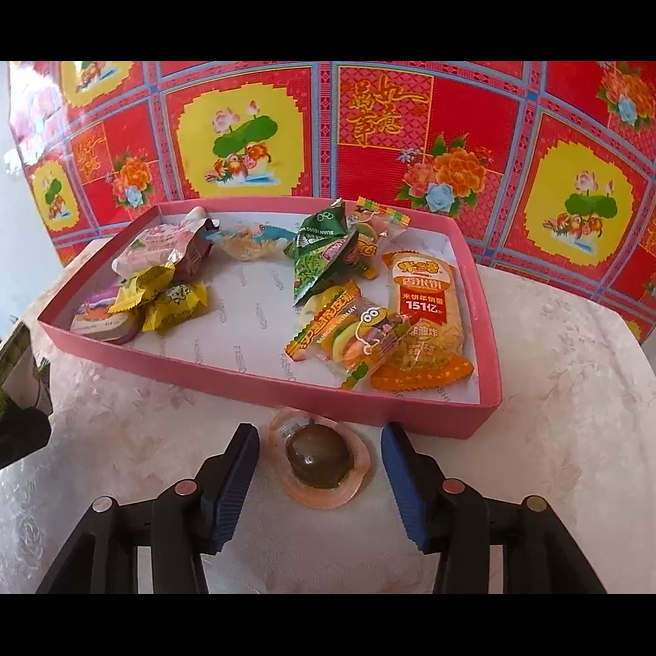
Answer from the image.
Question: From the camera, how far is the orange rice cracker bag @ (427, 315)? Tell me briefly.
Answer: Somewhere near 14.2 cm.

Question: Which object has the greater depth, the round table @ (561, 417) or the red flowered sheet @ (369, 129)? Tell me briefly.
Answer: The more distant is the red flowered sheet.

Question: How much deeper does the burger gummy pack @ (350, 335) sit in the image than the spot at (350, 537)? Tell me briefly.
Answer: Depth difference is 3.5 cm.

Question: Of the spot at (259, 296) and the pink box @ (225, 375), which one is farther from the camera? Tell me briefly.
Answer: The spot at (259, 296) lies farther out.

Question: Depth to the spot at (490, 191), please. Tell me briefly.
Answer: The spot at (490, 191) sits about 18.8 cm away.

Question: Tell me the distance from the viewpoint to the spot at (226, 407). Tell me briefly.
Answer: It's about 12.9 cm away.

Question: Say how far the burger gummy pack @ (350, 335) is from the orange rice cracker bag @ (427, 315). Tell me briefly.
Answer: Around 4.5 cm, point to point.

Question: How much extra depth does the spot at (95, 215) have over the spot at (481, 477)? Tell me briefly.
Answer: 15.0 cm more distance.

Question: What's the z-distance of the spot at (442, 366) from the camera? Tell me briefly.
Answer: About 13.5 cm from the camera.

